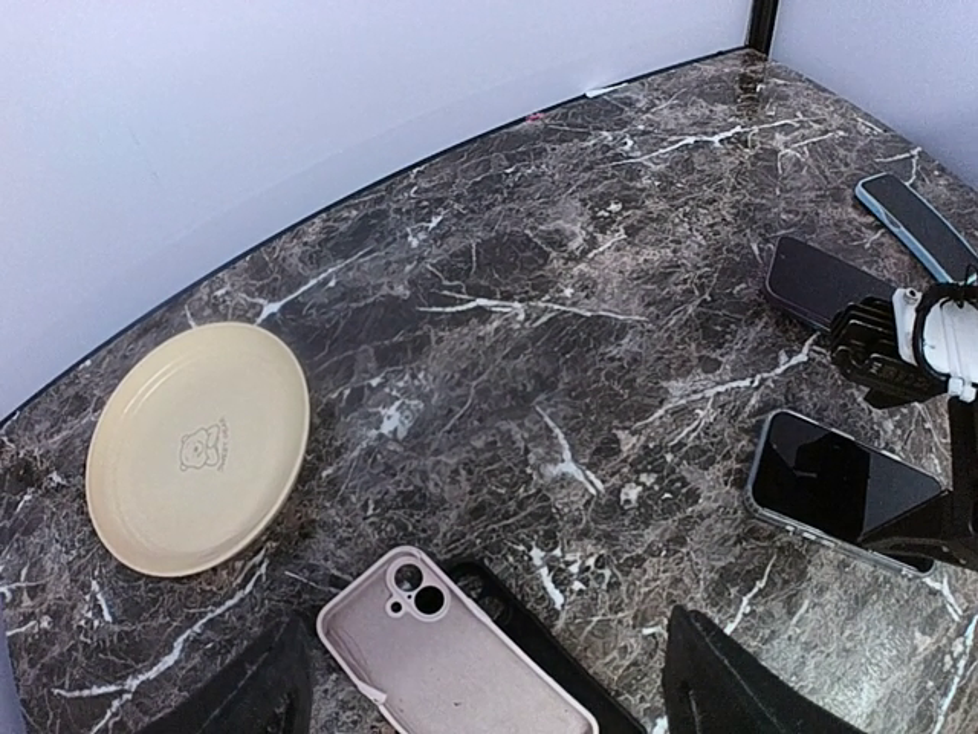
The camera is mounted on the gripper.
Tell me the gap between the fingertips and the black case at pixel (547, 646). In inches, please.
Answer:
Distance is 7.4 in.
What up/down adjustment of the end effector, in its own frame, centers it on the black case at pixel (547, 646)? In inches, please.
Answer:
It's 5.9 in down in the gripper's frame.
